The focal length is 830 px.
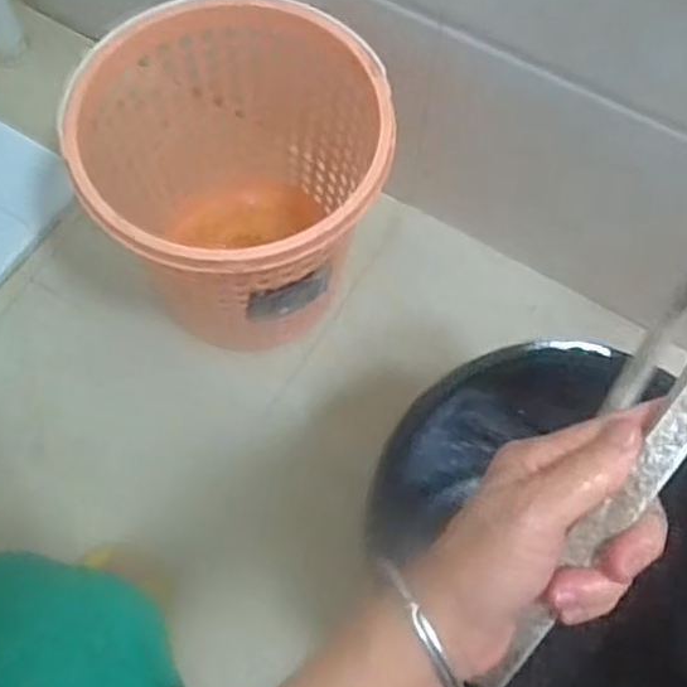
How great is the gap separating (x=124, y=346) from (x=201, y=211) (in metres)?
0.166

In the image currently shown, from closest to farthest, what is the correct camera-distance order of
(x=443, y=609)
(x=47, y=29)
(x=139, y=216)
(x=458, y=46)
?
(x=443, y=609)
(x=458, y=46)
(x=139, y=216)
(x=47, y=29)

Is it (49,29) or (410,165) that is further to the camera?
(49,29)

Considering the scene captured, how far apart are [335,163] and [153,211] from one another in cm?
19.4

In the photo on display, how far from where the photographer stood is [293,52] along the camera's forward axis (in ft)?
2.365

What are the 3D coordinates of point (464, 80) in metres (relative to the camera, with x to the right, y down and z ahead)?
(0.109, -0.238, 0.738)

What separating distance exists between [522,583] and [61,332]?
67.8cm

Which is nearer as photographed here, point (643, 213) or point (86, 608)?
point (86, 608)

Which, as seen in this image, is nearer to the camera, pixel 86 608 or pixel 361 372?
pixel 86 608

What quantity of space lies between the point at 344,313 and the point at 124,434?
0.258 meters

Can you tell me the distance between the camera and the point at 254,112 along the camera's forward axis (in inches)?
32.31

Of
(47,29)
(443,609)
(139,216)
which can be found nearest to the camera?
(443,609)

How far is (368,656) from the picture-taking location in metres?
0.317

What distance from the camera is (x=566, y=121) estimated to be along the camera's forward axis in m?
0.716

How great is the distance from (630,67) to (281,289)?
328 millimetres

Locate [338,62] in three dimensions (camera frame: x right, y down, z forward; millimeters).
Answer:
(-4, -242, 700)

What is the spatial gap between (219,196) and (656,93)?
0.462m

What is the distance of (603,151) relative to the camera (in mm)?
720

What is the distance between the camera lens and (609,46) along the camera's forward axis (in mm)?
622

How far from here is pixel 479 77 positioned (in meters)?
0.721

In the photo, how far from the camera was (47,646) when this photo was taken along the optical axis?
1.045ft

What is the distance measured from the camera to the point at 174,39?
720 millimetres

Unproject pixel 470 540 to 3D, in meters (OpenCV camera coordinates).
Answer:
(0.048, 0.074, 0.322)
